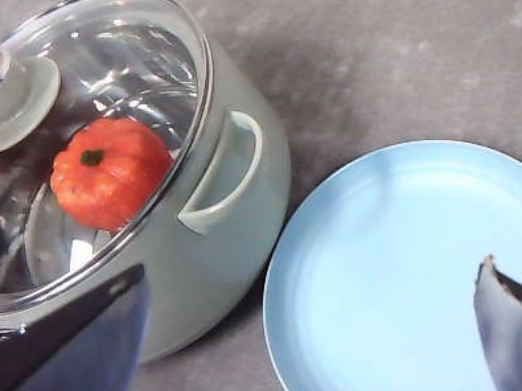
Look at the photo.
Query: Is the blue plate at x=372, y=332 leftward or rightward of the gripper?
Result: right
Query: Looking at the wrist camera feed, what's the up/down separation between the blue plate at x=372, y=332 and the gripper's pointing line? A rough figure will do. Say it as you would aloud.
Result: down sixteen centimetres
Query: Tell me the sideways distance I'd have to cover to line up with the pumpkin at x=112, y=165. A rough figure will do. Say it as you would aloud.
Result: left thirteen centimetres
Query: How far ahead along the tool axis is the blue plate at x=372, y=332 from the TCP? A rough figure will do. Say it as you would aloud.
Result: twenty centimetres
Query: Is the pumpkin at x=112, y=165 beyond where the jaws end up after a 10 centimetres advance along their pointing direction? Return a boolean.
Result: true
